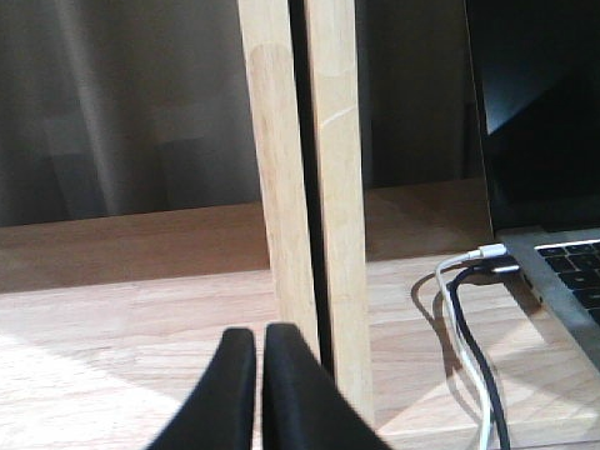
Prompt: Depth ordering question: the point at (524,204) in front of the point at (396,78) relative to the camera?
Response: yes

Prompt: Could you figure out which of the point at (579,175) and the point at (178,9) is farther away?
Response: The point at (178,9) is the farther one.

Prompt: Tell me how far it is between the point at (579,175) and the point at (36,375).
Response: Just about 40.1 cm.

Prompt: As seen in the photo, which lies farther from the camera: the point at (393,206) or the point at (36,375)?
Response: The point at (393,206) is farther.

